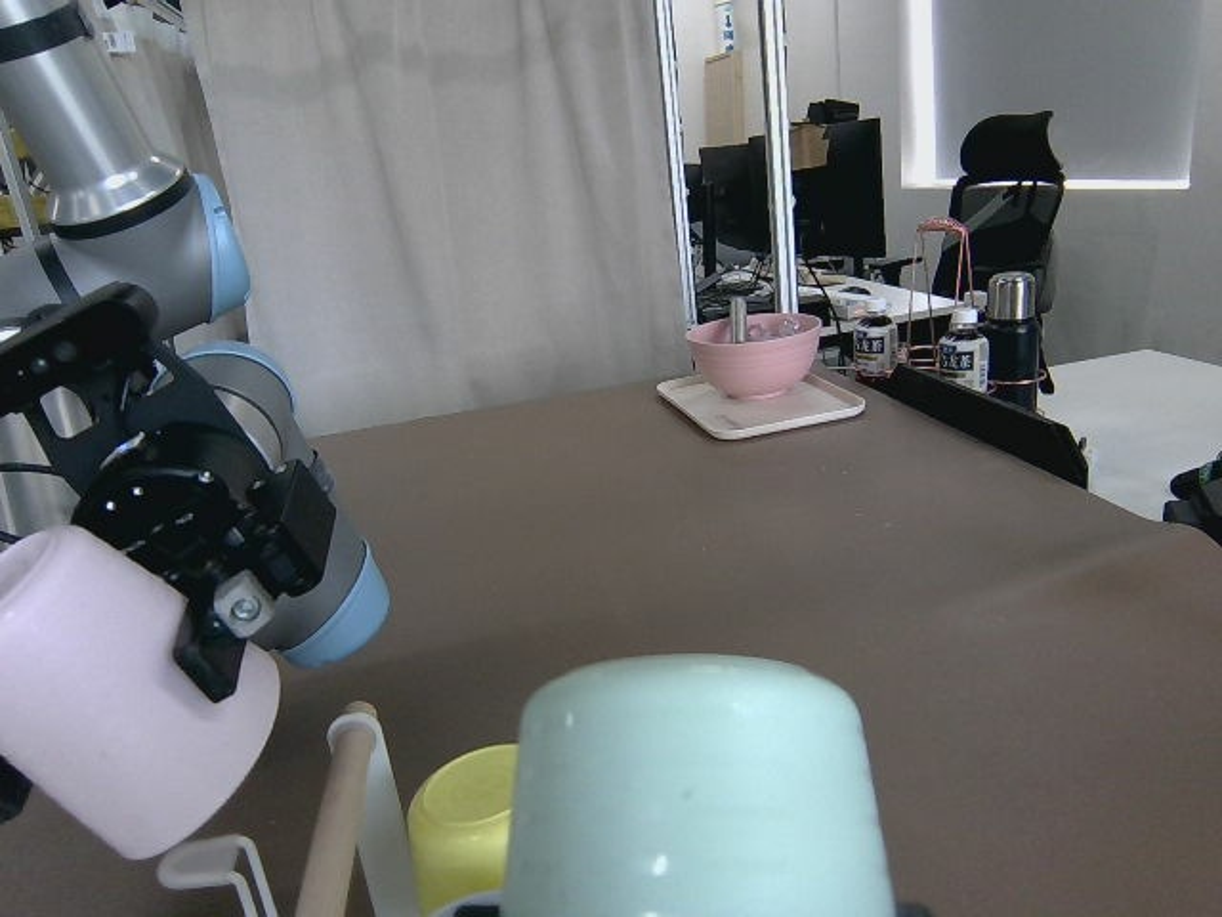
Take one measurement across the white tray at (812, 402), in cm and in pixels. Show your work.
Physical span ~ 26.2 cm
Edge pixels: (674, 406), (863, 406)
Apparent span = 863 - 674 = 189 px
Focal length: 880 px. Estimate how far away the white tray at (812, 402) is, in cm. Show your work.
Depth = focal length * physical span / apparent span = 880 * 26.2 / 189 = 122.0 cm
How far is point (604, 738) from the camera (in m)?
0.107
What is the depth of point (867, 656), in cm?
63.9
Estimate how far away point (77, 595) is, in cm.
25.4
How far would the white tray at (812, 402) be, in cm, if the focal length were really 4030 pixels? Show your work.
Depth = focal length * physical span / apparent span = 4030 * 26.2 / 189 = 558.7 cm
